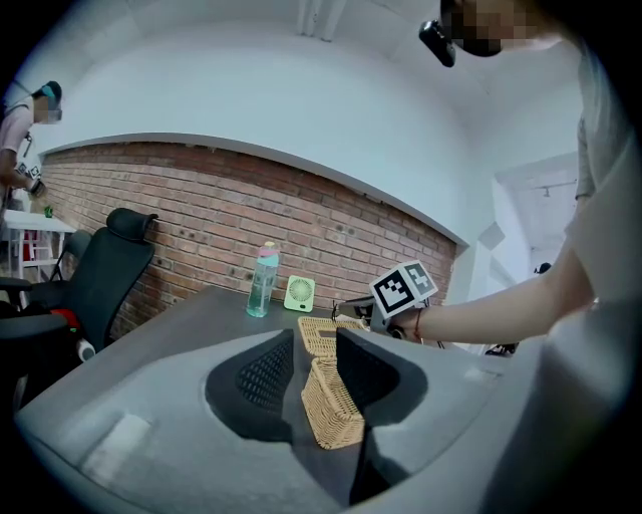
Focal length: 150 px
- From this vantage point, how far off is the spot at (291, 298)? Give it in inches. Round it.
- 27 inches
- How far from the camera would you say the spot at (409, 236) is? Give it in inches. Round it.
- 37 inches
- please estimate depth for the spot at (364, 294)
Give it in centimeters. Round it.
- 87 centimeters
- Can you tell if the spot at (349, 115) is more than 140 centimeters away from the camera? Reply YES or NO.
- NO
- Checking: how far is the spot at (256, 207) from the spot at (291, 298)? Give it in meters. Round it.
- 0.48 meters
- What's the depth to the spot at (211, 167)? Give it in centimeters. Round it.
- 62 centimeters
